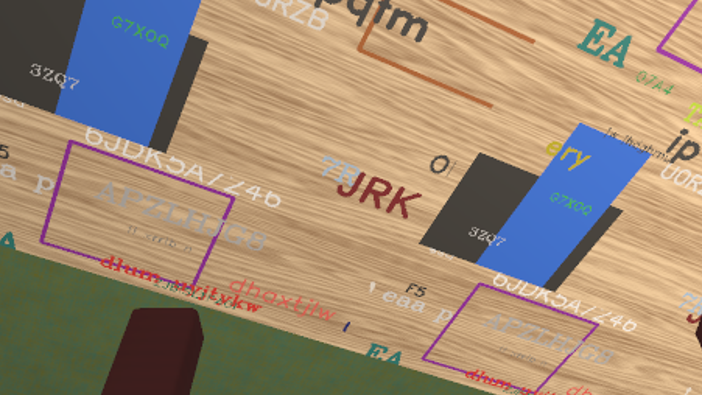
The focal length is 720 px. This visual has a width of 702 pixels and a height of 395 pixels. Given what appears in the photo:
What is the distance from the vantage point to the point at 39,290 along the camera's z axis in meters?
1.609

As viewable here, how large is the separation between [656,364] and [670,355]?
0.50 inches

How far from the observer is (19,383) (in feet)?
5.887

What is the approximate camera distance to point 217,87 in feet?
1.259

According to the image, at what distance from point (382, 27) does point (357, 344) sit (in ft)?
0.776

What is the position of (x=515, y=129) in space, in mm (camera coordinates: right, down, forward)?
(93, -38, 401)

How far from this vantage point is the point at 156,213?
434 mm

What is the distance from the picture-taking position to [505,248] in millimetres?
453

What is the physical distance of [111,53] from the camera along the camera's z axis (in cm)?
37.2

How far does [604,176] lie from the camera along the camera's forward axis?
420 mm

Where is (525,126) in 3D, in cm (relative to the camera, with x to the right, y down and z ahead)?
(9.8, -4.0, 39.9)

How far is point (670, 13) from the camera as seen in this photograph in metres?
0.359

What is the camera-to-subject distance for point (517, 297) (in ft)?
1.572

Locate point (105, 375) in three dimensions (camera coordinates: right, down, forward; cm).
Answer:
(-59.6, 43.1, 178.1)
